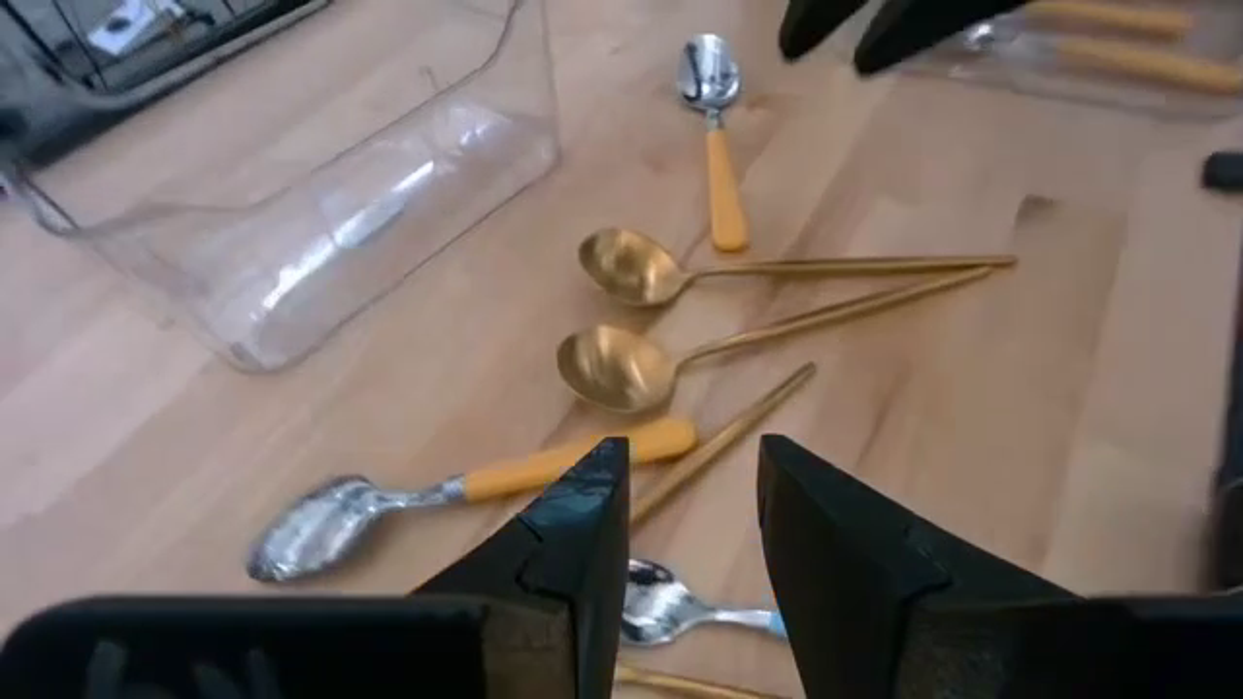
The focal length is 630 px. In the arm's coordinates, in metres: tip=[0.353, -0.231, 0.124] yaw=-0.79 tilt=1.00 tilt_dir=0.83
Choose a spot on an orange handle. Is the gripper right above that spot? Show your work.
Orange handle: pixel (663, 439)
Where the gripper would land: (687, 642)
Offset right in the picture ≈ -0.005 m
Offset up in the picture ≈ 0.076 m
Picture right, in the arm's axes = (cos(yaw), sin(yaw)) = (cos(-0.79), sin(-0.79)) = (0.704, -0.710)
Picture up, in the arm's axes = (-sin(yaw), cos(yaw)) = (0.710, 0.704)
Move = offset right × picture right + offset up × picture up = -0.005 × (0.704, -0.710) + 0.076 × (0.710, 0.704) = (0.050, 0.057) m
Goal = tip + move = (0.353, -0.231) + (0.050, 0.057) = (0.403, -0.174) m
Length of the move = √(0.050² + 0.057²) = 0.076 m
Lined up (within 0.02 m)? 0.076 ≥ 0.02, so no
